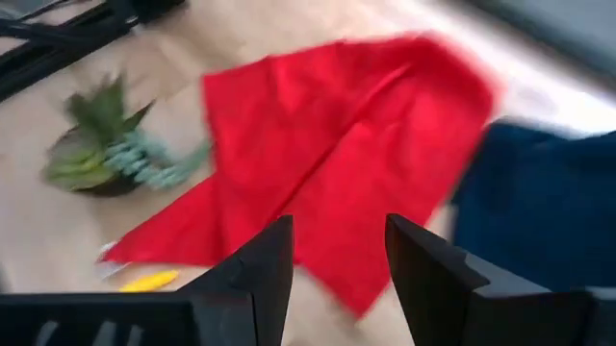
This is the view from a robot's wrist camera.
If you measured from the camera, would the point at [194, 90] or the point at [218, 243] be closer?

the point at [218, 243]

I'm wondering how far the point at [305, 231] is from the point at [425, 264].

27.4 cm

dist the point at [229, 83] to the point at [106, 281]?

29.8 cm

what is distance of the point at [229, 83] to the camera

45.8 cm

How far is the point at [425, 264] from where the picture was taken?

7.3 cm

